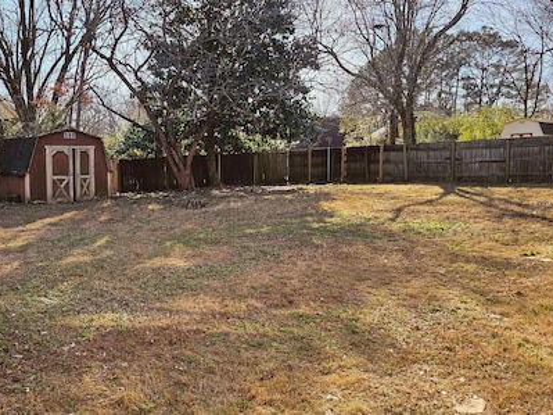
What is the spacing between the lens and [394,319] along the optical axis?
174 inches

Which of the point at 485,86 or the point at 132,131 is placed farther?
the point at 485,86

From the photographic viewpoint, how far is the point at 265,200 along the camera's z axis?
43.1ft

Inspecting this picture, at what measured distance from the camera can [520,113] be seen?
32229 millimetres

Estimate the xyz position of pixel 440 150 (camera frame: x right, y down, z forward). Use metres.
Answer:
(5.12, -1.80, 17.09)

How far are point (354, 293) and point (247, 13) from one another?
11834 millimetres

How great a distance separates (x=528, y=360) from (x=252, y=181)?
16.8 metres

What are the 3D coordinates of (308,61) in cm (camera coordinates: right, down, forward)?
(101, -476, 1713)

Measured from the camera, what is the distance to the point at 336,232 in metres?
8.45

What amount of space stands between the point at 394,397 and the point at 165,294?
2569mm

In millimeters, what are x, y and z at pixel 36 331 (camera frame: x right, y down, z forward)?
(-1883, 972, 3880)

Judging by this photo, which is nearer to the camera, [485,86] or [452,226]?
[452,226]

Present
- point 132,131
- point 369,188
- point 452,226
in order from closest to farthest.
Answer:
1. point 452,226
2. point 369,188
3. point 132,131

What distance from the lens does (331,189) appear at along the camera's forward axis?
15.5 m

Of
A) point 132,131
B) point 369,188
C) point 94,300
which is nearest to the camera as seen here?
point 94,300

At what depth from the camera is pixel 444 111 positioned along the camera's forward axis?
113 ft

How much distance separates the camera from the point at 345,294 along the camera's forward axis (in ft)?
16.7

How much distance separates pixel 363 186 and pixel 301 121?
3371 millimetres

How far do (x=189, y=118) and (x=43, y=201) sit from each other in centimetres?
509

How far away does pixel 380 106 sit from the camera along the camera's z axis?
2536 centimetres

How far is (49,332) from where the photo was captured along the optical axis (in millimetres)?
3866

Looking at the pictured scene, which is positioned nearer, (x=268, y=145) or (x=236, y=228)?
(x=236, y=228)

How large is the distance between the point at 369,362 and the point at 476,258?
11.8 feet
